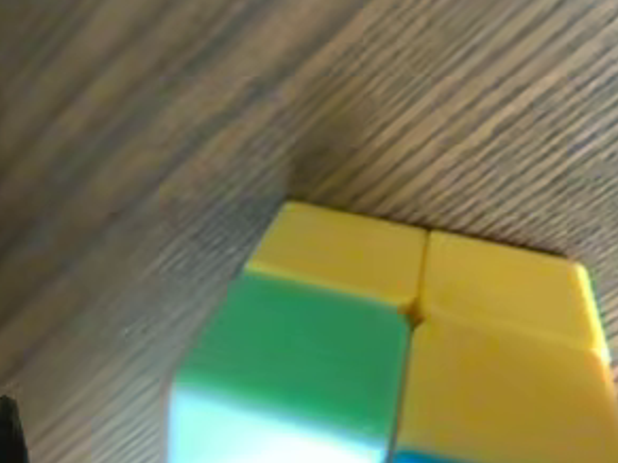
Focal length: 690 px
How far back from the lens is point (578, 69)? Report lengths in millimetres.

Around 100 mm

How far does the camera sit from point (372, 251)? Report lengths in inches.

Around 4.1 in

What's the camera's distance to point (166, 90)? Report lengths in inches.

Around 4.5 in

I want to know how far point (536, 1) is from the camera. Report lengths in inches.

Around 3.8 in

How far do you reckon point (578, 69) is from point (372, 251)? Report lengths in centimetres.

Around 4.0 cm

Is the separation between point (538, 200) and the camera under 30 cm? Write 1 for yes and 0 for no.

1

